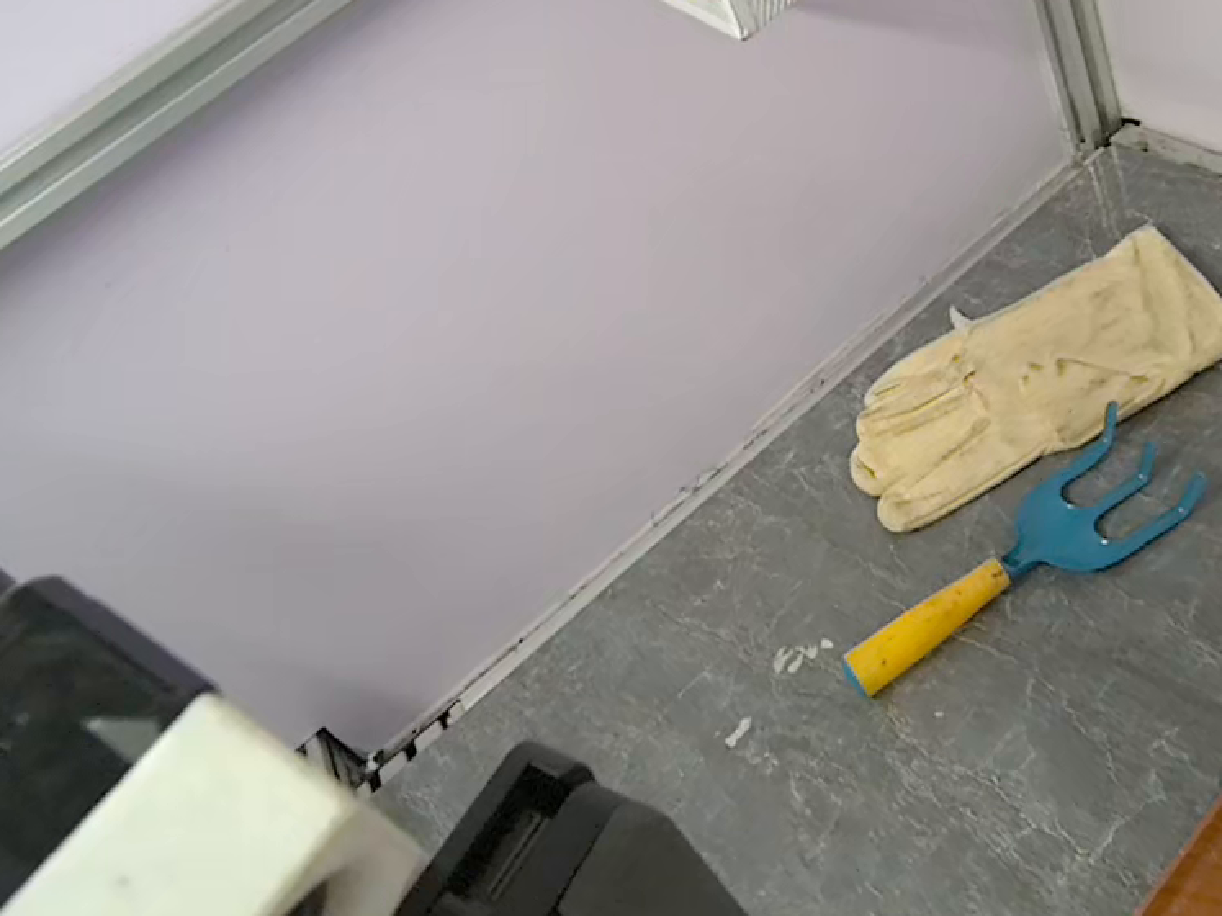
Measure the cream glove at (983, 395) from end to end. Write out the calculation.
True size ≈ 24.3 cm
Edges: (851, 465), (1205, 280)
Size in the image = sqrt((1205 - 851)^2 + (465 - 280)^2) = 399 px
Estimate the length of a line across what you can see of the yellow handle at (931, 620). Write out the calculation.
True size ≈ 9.9 cm
Edges: (856, 678), (1003, 566)
Size in the image = sqrt((1003 - 856)^2 + (678 - 566)^2) = 185 px
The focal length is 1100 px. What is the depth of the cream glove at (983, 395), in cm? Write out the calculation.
Distance = focal length * true size / size in the image = 1100 * 24.3 / 399 = 67.0 cm
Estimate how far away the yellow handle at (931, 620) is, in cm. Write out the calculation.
Distance = focal length * true size / size in the image = 1100 * 9.9 / 185 = 58.9 cm
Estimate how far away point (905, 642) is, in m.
0.601
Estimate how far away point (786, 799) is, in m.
0.588
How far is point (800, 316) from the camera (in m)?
0.803
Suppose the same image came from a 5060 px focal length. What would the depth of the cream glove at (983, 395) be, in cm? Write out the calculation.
Distance = focal length * true size / size in the image = 5060 * 24.3 / 399 = 308.2 cm
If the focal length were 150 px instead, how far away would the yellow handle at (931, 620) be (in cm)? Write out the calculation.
Distance = focal length * true size / size in the image = 150 * 9.9 / 185 = 8.0 cm
